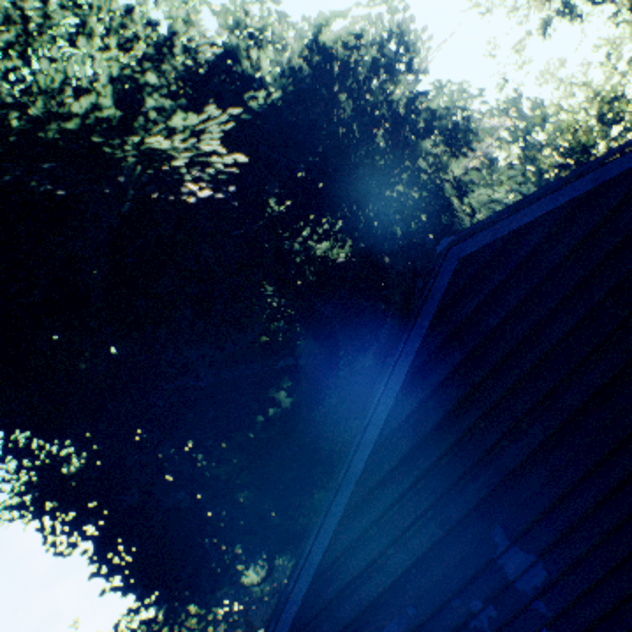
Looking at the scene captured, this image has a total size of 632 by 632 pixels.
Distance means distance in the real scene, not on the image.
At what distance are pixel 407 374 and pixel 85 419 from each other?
62.8ft

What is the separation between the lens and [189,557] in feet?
69.6

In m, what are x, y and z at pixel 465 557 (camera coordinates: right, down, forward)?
(1.54, 2.43, 5.74)

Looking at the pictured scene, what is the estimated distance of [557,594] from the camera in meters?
5.29

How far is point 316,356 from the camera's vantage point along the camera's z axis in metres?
20.3

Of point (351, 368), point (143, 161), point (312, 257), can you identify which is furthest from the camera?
point (312, 257)

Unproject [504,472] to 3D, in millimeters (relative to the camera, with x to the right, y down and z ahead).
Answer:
(1913, 1559, 5586)

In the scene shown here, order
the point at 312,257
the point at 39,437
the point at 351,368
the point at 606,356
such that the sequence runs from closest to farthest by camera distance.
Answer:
the point at 606,356 → the point at 39,437 → the point at 351,368 → the point at 312,257

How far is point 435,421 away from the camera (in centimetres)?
596

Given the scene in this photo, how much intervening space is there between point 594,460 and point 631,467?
0.32 metres

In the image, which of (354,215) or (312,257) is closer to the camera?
(354,215)

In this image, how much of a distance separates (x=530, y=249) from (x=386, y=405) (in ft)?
7.14

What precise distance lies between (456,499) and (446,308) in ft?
6.45

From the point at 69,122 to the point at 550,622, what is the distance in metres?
11.4

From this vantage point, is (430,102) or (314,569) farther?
(430,102)

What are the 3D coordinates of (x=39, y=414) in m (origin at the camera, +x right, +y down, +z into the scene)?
(-9.69, 3.41, 21.70)

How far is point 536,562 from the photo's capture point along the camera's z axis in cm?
540

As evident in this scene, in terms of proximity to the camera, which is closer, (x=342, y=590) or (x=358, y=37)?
(x=342, y=590)

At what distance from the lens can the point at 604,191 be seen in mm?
5216

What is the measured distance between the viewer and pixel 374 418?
5.75 m

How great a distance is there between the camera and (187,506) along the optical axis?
70.2ft

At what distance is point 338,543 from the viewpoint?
6437 millimetres

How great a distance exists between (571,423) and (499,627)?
212cm
